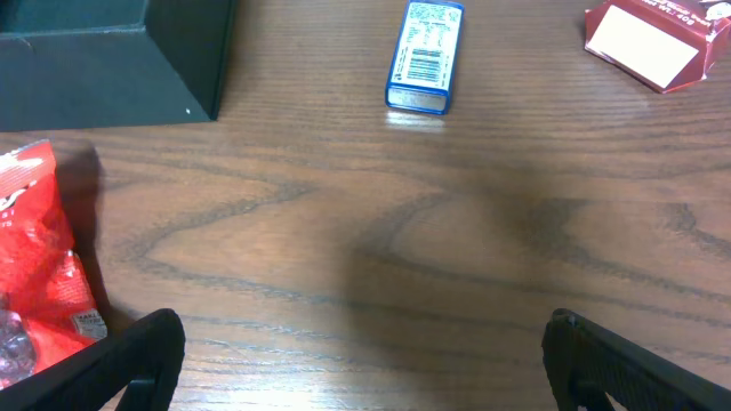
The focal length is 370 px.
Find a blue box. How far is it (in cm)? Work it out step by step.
Location: (425, 57)
Opposite edges: (396, 51), (454, 60)
Size in pixels = sqrt((454 - 396)**2 + (60 - 51)**2) = 59 px
Real size ~ 3.7 cm
Distance = focal length * real size / size in pixels = 370 * 3.7 / 59 = 23.2 cm
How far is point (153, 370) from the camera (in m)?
0.083
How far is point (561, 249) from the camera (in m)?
0.203
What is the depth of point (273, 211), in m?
0.219
